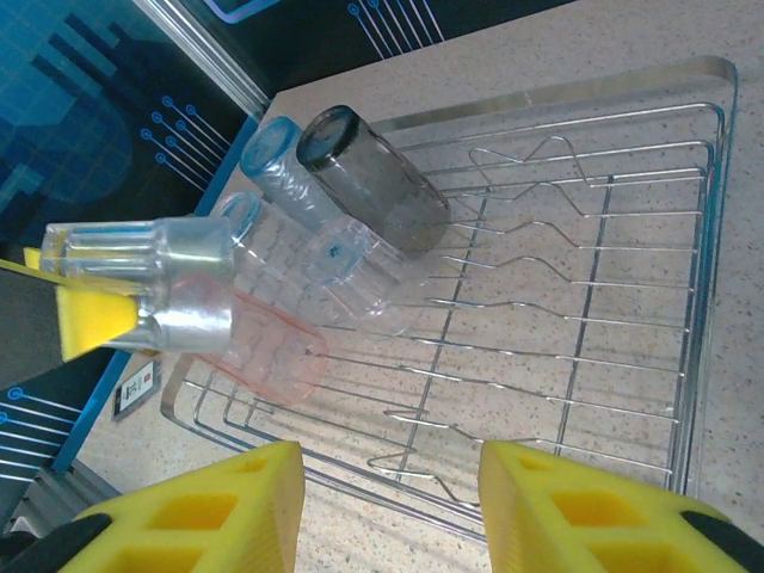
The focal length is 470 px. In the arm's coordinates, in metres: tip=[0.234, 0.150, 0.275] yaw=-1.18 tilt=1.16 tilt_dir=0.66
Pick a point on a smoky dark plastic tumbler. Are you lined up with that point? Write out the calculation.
Smoky dark plastic tumbler: at (376, 179)
Spot straight below the gripper: (620, 569)
Offset right in the picture ≈ -0.091 m
Offset up in the picture ≈ 0.271 m
Picture right, in the arm's axes = (cos(yaw), sin(yaw)) = (cos(-1.18), sin(-1.18)) = (0.381, -0.925)
Picture up, in the arm's axes = (-sin(yaw), cos(yaw)) = (0.925, 0.381)
Move = offset right · picture right + offset up · picture up = -0.091 · (0.381, -0.925) + 0.271 · (0.925, 0.381) = (0.216, 0.187) m
New position = tip + move = (0.234, 0.150) + (0.216, 0.187) = (0.450, 0.337) m
Distance to move = √(0.216² + 0.187²) = 0.286 m
Lined up (within 0.02 m)? 0.286 ≥ 0.02, so no
